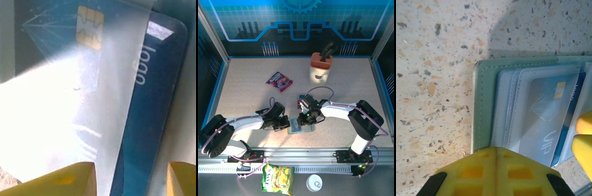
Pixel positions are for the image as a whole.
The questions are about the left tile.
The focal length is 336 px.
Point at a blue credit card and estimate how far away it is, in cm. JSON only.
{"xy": [152, 103], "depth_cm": 9.2}
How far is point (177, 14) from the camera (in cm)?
8.2
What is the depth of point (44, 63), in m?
0.111
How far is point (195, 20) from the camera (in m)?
0.080
